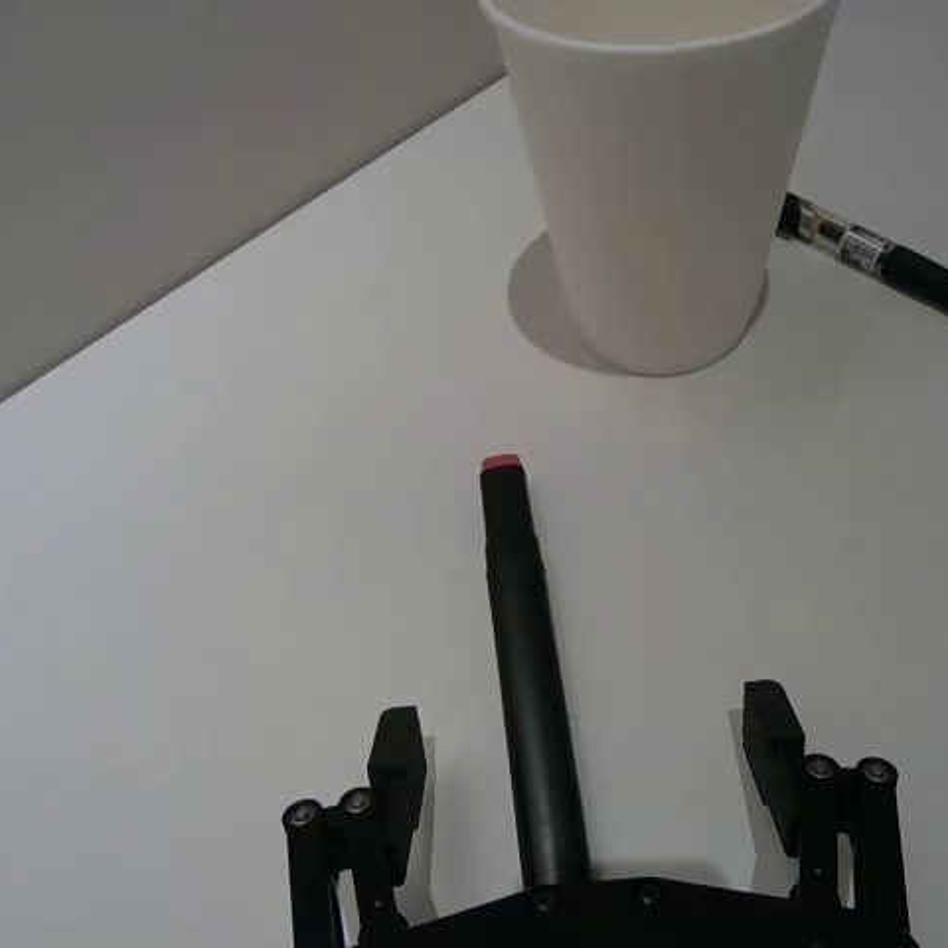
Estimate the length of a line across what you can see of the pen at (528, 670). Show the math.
Real size ≈ 1.4 cm
Opposite edges: (498, 674), (559, 667)
Size in the image = √((559 − 498)² + (674 − 667)²) = 61 px
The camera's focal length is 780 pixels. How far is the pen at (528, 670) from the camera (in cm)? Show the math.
Distance = focal length × real size ÷ size in the image = 780 × 1.4 ÷ 61 = 17.9 cm
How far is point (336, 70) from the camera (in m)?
0.310
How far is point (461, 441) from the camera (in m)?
0.242
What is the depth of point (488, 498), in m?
0.211
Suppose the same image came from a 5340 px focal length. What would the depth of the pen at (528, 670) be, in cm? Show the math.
Distance = focal length × real size ÷ size in the image = 5340 × 1.4 ÷ 61 = 122.6 cm
